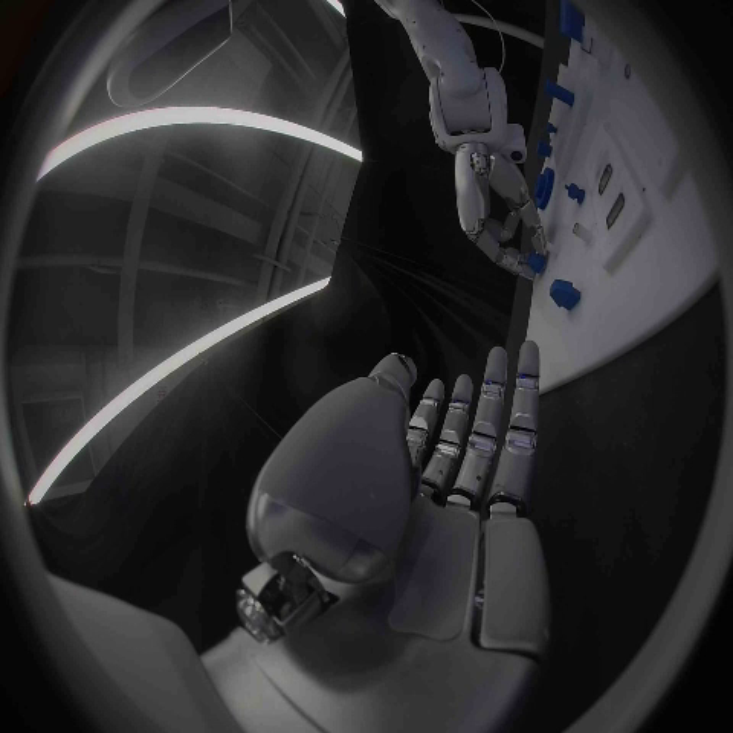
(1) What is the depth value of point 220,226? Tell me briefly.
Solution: Maybe 1.49 meters.
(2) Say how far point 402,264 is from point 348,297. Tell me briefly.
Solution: Around 0.38 meters.
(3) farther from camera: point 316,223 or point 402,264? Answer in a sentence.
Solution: The farther one is point 316,223.
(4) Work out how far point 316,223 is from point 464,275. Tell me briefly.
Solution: Roughly 2.26 meters in a straight line.
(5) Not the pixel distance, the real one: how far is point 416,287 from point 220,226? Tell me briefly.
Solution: ~1.80 meters
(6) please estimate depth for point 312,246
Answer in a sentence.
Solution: I'd say 2.69 meters.
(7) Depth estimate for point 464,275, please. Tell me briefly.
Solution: 1.15 meters from the camera.
